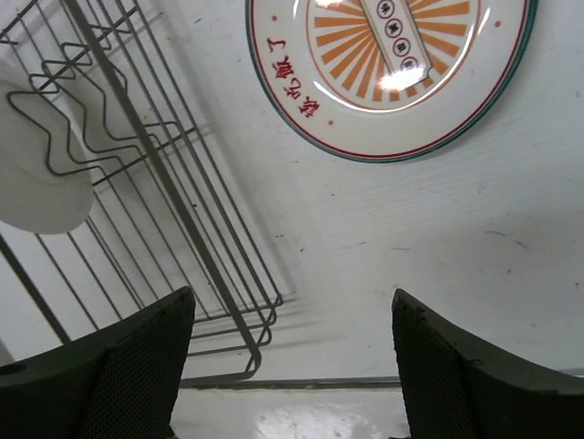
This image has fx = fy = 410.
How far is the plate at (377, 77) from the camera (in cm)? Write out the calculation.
Physical size ≈ 18.3 cm
Opposite edges: (260, 78), (510, 78)
Size in the image = 510 − 260 = 250 px
Depth = focal length × physical size / size in the image = 410 × 18.3 / 250 = 30.0 cm
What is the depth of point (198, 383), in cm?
58.0
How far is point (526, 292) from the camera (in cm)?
34.6
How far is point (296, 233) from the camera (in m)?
0.410
